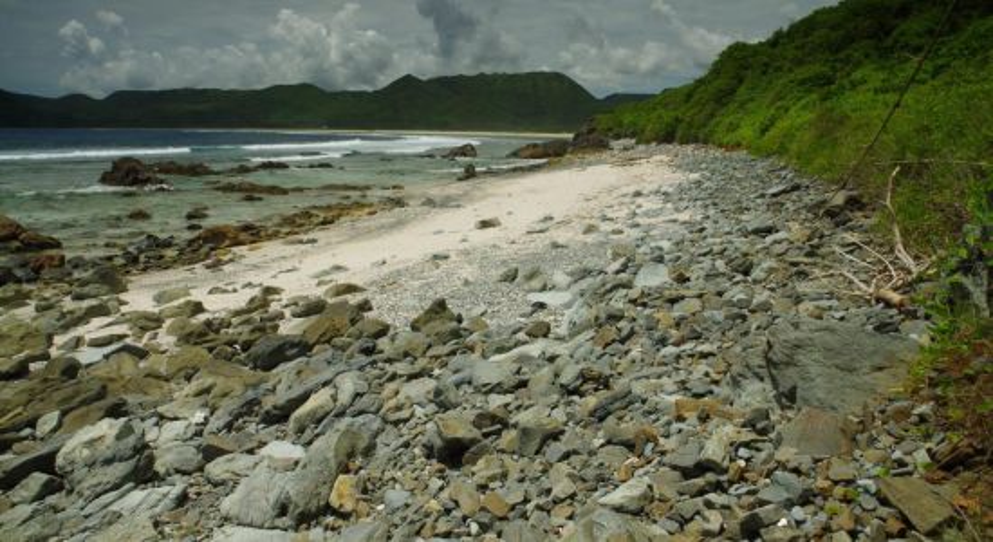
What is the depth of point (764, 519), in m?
3.31
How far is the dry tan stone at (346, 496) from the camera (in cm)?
475.4
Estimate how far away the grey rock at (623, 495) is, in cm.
380.3
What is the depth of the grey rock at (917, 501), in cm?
307.0
